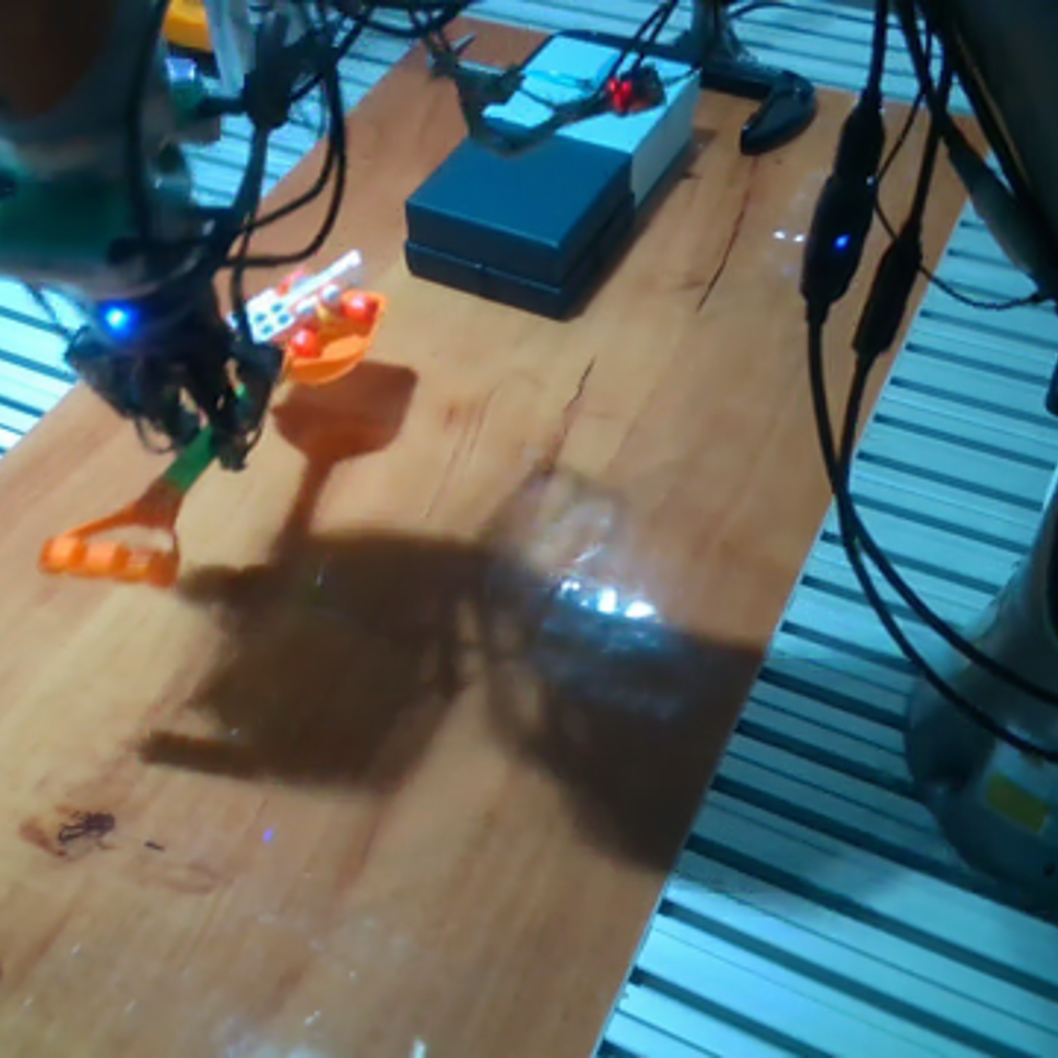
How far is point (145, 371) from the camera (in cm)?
79.6
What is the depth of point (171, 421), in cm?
85.0
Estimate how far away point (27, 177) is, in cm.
65.6
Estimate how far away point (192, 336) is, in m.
0.760
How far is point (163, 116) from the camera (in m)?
0.662
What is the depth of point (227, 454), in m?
0.856
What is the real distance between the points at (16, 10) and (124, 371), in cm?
30.0
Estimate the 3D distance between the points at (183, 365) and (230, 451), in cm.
8.6
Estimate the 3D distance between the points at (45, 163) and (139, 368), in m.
0.175
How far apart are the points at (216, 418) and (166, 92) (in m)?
0.223
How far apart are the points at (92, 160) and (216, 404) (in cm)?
20.2
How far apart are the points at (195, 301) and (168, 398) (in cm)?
11.5
